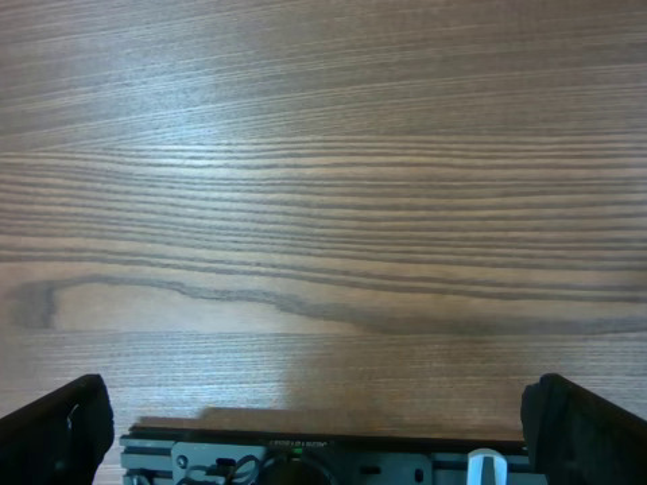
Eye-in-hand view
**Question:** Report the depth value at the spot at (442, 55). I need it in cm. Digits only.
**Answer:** 31.1

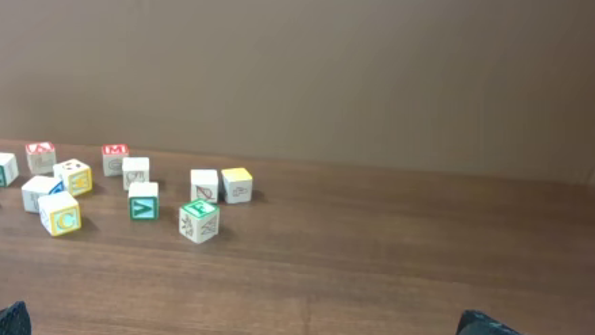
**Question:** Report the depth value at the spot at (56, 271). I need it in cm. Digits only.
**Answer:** 36.0

